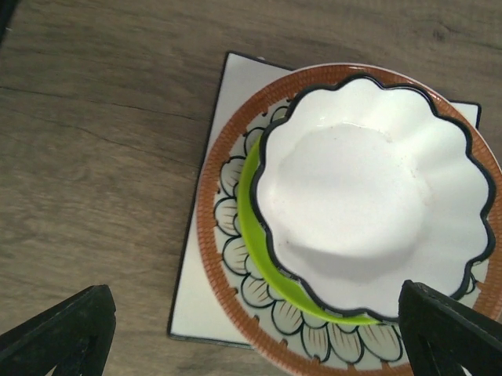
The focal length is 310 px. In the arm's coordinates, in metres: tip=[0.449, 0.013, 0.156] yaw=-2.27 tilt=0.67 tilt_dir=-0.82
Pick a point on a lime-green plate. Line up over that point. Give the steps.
Lime-green plate: at (290, 290)
Spot straight below the gripper: (241, 282)
Error right in the picture: about 0.029 m
Error up in the picture: about -0.004 m
Picture right, in the arm's axes = (cos(yaw), sin(yaw)) = (cos(-2.27), sin(-2.27)) = (-0.644, -0.765)
Picture up, in the arm's axes = (-sin(yaw), cos(yaw)) = (0.765, -0.644)
Move = error right * picture right + error up * picture up = 0.029 * (-0.644, -0.765) + (-0.004) * (0.765, -0.644) = (-0.022, -0.020) m
New position = tip + move = (0.449, 0.013) + (-0.022, -0.020) = (0.427, -0.007) m
Distance to move = sqrt((-0.022)^2 + (-0.020)^2) = 0.030 m
Already lined up (within 0.02 m)? 0.030 >= 0.02, so no
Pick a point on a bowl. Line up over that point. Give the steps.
Bowl: at (372, 193)
Spot straight below the gripper: (241, 282)
Error right in the picture: about 0.089 m
Error up in the picture: about 0.056 m
Picture right, in the arm's axes = (cos(yaw), sin(yaw)) = (cos(-2.27), sin(-2.27)) = (-0.644, -0.765)
Picture up, in the arm's axes = (-sin(yaw), cos(yaw)) = (0.765, -0.644)
Move = error right * picture right + error up * picture up = 0.089 * (-0.644, -0.765) + 0.056 * (0.765, -0.644) = (-0.014, -0.104) m
New position = tip + move = (0.449, 0.013) + (-0.014, -0.104) = (0.435, -0.091) m
Distance to move = sqrt((-0.014)^2 + (-0.104)^2) = 0.105 m
Already lined up (within 0.02 m)? 0.105 >= 0.02, so no
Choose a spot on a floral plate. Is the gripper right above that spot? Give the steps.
Floral plate: at (307, 345)
Spot straight below the gripper: (241, 282)
Error right in the picture: about 0.040 m
Error up in the picture: about -0.037 m
Picture right, in the arm's axes = (cos(yaw), sin(yaw)) = (cos(-2.27), sin(-2.27)) = (-0.644, -0.765)
Picture up, in the arm's axes = (-sin(yaw), cos(yaw)) = (0.765, -0.644)
Move = error right * picture right + error up * picture up = 0.040 * (-0.644, -0.765) + (-0.037) * (0.765, -0.644) = (-0.054, -0.007) m
New position = tip + move = (0.449, 0.013) + (-0.054, -0.007) = (0.395, 0.006) m
Distance to move = sqrt((-0.054)^2 + (-0.007)^2) = 0.054 m
Lined up (within 0.02 m)? 0.054 >= 0.02, so no
